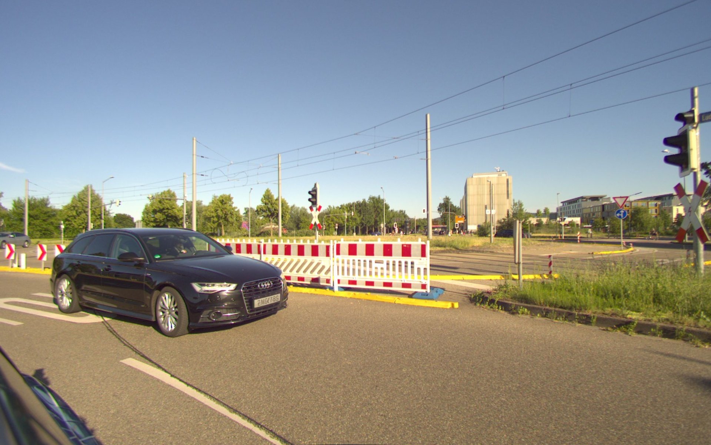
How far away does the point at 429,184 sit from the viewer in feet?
81.1

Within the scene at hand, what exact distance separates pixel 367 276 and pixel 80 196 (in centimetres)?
7327

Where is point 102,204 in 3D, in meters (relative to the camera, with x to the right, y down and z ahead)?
(-44.85, -2.85, 66.78)

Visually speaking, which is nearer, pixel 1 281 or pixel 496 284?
pixel 496 284

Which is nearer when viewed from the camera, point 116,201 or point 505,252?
point 505,252

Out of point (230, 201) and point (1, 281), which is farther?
point (230, 201)

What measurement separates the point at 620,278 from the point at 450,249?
13618mm

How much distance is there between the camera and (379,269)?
11047mm

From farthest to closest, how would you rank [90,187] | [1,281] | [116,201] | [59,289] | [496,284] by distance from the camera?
[90,187], [116,201], [1,281], [496,284], [59,289]

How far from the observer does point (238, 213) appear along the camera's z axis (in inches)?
3014

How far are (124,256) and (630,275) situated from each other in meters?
8.47

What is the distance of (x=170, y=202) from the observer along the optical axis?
222 feet

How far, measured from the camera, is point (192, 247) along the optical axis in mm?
7102

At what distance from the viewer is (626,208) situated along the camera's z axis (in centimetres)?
2257

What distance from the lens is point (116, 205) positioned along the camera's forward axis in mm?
54228

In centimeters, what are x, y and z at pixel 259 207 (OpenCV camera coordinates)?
(-1913, -283, 7827)

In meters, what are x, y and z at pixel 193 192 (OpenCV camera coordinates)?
(-13.00, -2.30, 30.71)

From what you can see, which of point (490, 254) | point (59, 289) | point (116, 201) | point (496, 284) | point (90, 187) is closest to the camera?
point (59, 289)

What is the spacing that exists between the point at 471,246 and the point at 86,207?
71810 mm

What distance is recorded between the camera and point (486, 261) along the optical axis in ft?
42.8

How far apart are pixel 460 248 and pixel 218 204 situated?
62.8 m

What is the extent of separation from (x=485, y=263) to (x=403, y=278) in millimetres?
5006

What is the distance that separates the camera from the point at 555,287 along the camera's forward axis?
6.17m
